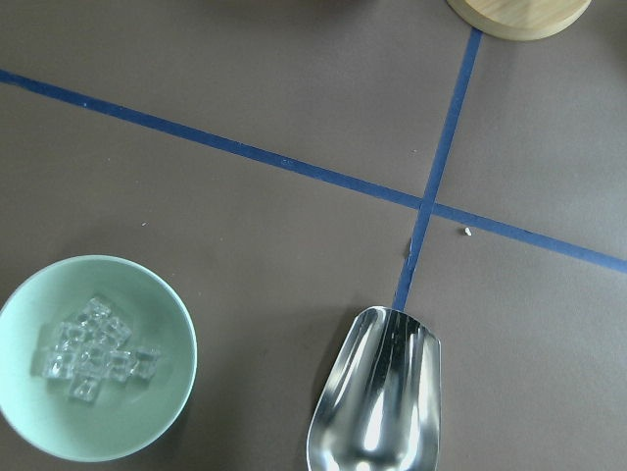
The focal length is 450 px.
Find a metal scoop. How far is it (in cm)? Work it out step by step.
Location: (375, 422)
Edge pixels: (324, 389), (440, 389)
Span in pixels = 440 - 324 = 116 px
True span ≈ 9.2 cm
Distance from the camera = focal length * true span / span in pixels = 450 * 9.2 / 116 = 35.7 cm
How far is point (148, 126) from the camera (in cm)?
36.3
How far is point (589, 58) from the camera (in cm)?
38.9
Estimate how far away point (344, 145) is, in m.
0.372
